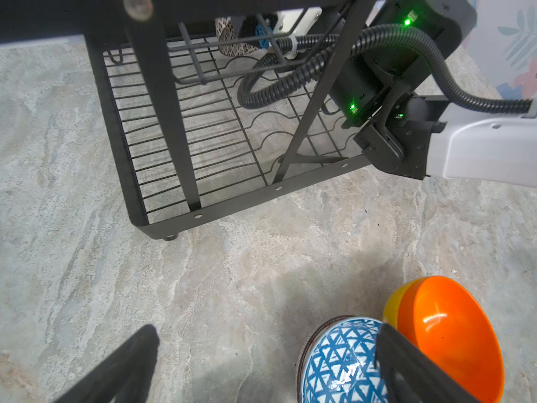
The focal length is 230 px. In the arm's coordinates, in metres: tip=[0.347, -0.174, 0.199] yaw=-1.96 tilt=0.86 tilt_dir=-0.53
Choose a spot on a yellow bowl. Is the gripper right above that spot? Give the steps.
Yellow bowl: at (390, 306)
Spot straight below the gripper: (239, 314)
Offset right in the image: about 0.172 m
Offset up in the image: about 0.008 m
Image right, in the arm's axes = (cos(yaw), sin(yaw)) = (cos(-1.96), sin(-1.96)) = (-0.379, -0.925)
Image up, in the arm's axes = (-sin(yaw), cos(yaw)) = (0.925, -0.379)
Move = offset right * image right + offset up * image up = 0.172 * (-0.379, -0.925) + 0.008 * (0.925, -0.379) = (-0.058, -0.162) m
Target = tip + move = (0.347, -0.174) + (-0.058, -0.162) = (0.289, -0.336) m
Distance to move = sqrt((-0.058)^2 + (-0.162)^2) = 0.172 m
Lined up (within 0.02 m)? 0.172 >= 0.02, so no
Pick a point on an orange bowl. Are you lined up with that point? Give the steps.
Orange bowl: at (449, 334)
Spot straight below the gripper: (239, 314)
Offset right in the image: about 0.241 m
Offset up in the image: about -0.021 m
Image right, in the arm's axes = (cos(yaw), sin(yaw)) = (cos(-1.96), sin(-1.96)) = (-0.379, -0.925)
Image up, in the arm's axes = (-sin(yaw), cos(yaw)) = (0.925, -0.379)
Move = offset right * image right + offset up * image up = 0.241 * (-0.379, -0.925) + (-0.021) * (0.925, -0.379) = (-0.111, -0.215) m
Target = tip + move = (0.347, -0.174) + (-0.111, -0.215) = (0.236, -0.389) m
Distance to move = sqrt((-0.111)^2 + (-0.215)^2) = 0.242 m
Lined up (within 0.02 m)? 0.242 >= 0.02, so no
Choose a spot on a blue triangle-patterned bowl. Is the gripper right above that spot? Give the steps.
Blue triangle-patterned bowl: at (340, 363)
Spot straight below the gripper: (239, 314)
Offset right in the image: about 0.082 m
Offset up in the image: about -0.032 m
Image right, in the arm's axes = (cos(yaw), sin(yaw)) = (cos(-1.96), sin(-1.96)) = (-0.379, -0.925)
Image up, in the arm's axes = (-sin(yaw), cos(yaw)) = (0.925, -0.379)
Move = offset right * image right + offset up * image up = 0.082 * (-0.379, -0.925) + (-0.032) * (0.925, -0.379) = (-0.061, -0.064) m
Target = tip + move = (0.347, -0.174) + (-0.061, -0.064) = (0.286, -0.238) m
Distance to move = sqrt((-0.061)^2 + (-0.064)^2) = 0.088 m
Lined up (within 0.02 m)? 0.088 >= 0.02, so no
